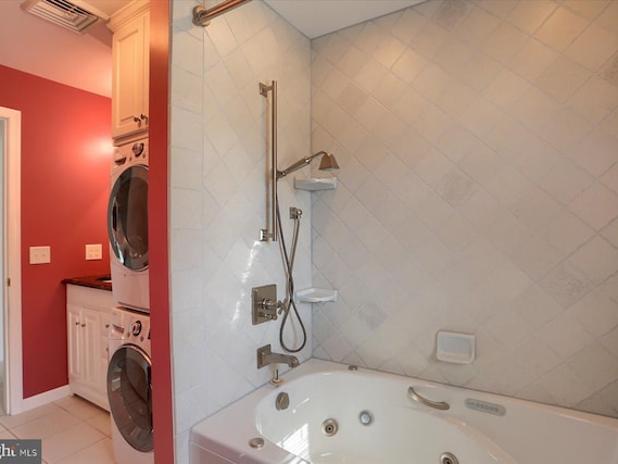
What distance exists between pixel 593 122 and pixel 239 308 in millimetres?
1742

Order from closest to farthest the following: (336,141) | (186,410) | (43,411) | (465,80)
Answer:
1. (186,410)
2. (465,80)
3. (336,141)
4. (43,411)

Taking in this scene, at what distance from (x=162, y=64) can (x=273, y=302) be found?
1153 mm

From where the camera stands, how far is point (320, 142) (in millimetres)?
2087

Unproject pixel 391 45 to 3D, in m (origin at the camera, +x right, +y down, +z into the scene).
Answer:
(0.45, -1.02, 1.84)

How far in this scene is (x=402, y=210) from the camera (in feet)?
5.95

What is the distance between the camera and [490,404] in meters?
1.54

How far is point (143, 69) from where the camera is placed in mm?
1908

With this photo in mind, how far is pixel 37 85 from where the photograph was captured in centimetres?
266

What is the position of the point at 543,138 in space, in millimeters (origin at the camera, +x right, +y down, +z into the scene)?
(1043, -415, 1490)

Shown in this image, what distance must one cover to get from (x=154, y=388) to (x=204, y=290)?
421 millimetres

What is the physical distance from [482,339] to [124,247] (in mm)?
1934

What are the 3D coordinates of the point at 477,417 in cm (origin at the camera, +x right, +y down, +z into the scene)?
(78, 86, 156)

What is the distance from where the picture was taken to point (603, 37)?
139 cm

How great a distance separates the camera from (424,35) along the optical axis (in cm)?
175

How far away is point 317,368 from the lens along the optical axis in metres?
1.93

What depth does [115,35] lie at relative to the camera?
6.77ft

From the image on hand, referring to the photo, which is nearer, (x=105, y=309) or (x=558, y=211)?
(x=558, y=211)

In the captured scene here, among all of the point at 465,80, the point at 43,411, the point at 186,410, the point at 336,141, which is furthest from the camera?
the point at 43,411

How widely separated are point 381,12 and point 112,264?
205 centimetres

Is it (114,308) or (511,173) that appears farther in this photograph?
(114,308)

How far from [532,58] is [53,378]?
377 cm

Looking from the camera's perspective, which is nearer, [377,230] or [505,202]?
[505,202]
